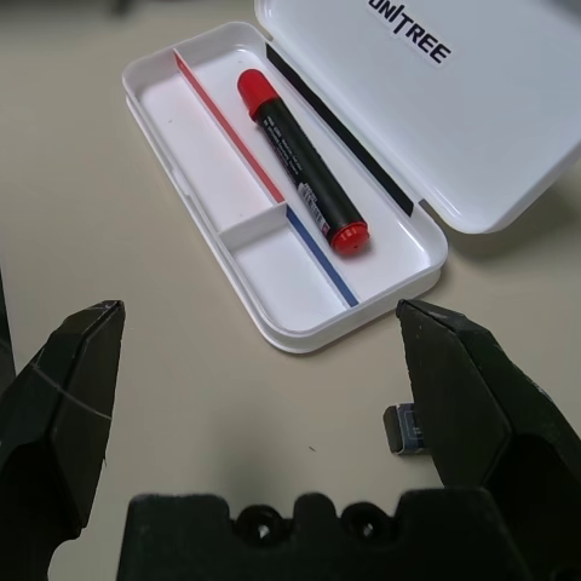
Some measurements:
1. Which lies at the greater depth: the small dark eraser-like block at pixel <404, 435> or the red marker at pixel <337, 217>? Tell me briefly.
Probably the red marker.
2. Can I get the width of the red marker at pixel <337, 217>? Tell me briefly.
0.016 meters
